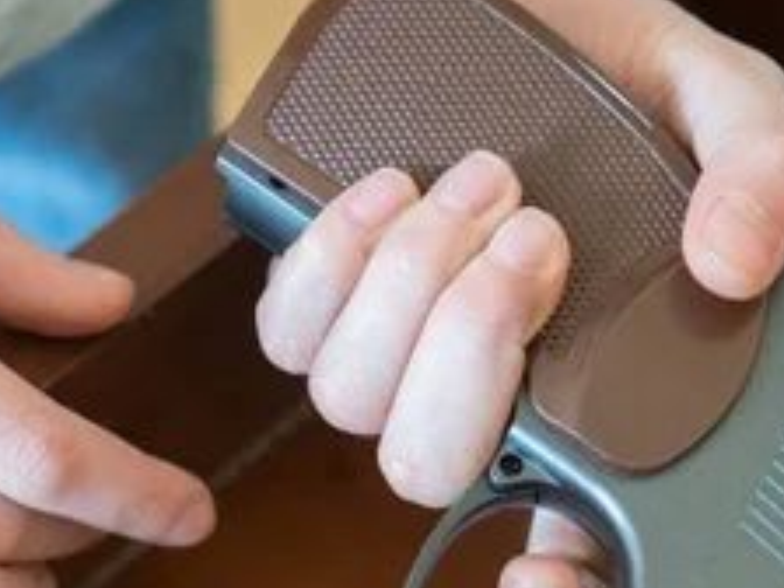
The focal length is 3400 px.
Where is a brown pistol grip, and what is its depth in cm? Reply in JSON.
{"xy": [565, 155], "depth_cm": 49.1}
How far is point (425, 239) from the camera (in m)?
0.48
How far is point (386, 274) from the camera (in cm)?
48.3
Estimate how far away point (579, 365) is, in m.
0.48
